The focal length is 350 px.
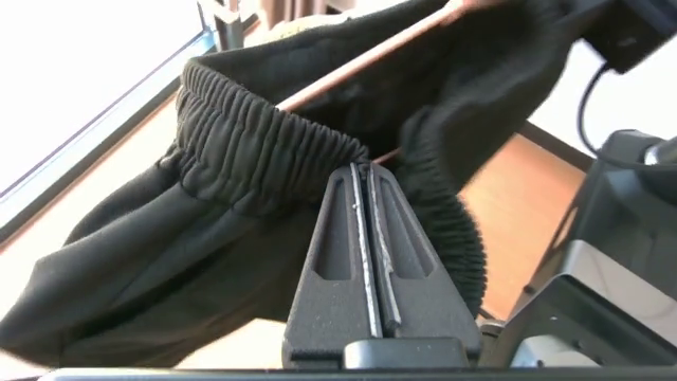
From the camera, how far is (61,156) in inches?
48.25

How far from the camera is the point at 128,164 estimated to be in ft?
4.18

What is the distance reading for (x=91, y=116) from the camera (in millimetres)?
1325

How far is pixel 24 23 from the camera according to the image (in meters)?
1.00

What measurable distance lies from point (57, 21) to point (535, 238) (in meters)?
1.83

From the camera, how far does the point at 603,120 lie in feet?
4.15

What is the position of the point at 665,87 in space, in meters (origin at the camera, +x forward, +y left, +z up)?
(1.084, -1.048, 0.330)

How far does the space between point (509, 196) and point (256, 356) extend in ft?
3.67

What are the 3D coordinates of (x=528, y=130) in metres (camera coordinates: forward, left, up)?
(1.447, -0.814, 0.256)

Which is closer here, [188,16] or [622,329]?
[622,329]

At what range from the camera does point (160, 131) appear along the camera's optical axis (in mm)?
1342

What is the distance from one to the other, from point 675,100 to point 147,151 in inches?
71.84

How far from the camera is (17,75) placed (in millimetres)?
1055

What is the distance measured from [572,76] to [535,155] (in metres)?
0.38

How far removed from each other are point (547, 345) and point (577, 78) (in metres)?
1.16

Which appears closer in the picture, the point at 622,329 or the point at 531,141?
the point at 622,329

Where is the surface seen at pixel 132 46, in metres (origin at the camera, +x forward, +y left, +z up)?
(1.313, 0.784, 0.559)

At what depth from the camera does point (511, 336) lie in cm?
39.8

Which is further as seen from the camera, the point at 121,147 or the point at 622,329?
the point at 121,147

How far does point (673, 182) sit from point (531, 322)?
23.3 cm

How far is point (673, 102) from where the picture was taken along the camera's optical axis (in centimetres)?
110.4
